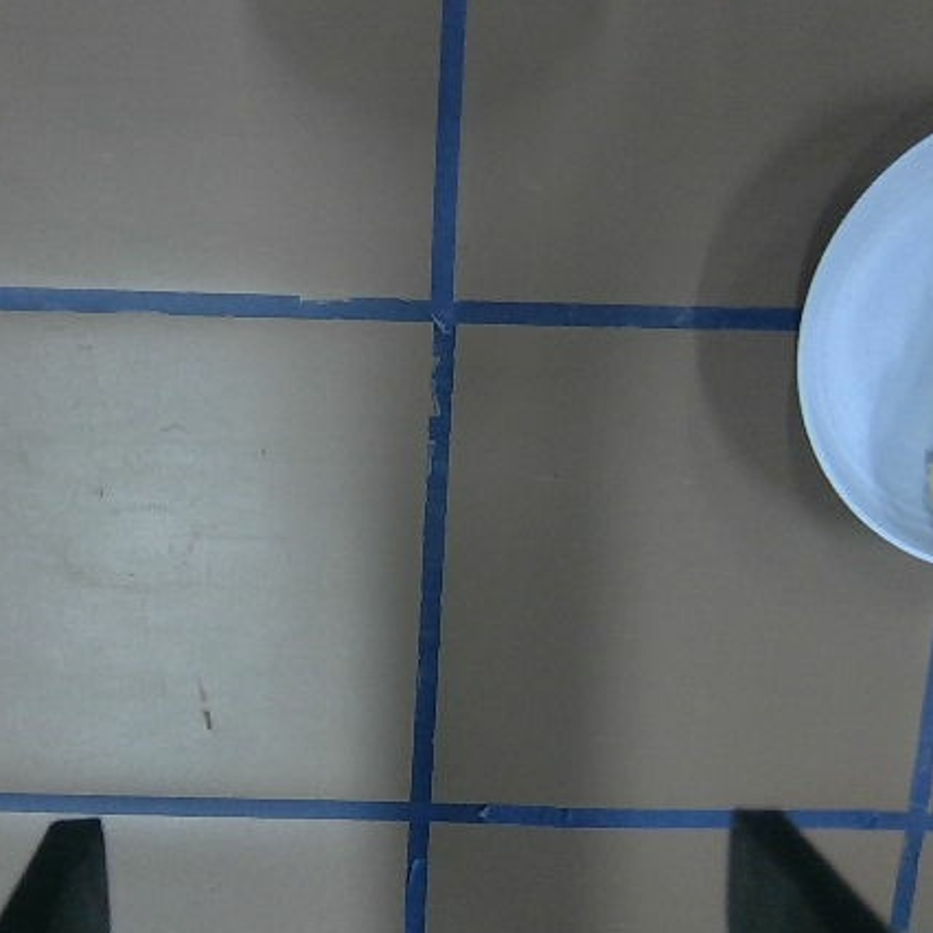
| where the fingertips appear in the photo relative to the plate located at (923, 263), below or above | Below. |
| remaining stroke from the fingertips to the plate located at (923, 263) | 30 cm. |
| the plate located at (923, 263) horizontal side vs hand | Right. |
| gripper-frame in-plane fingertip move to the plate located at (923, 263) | 24 cm right, then 11 cm up. |
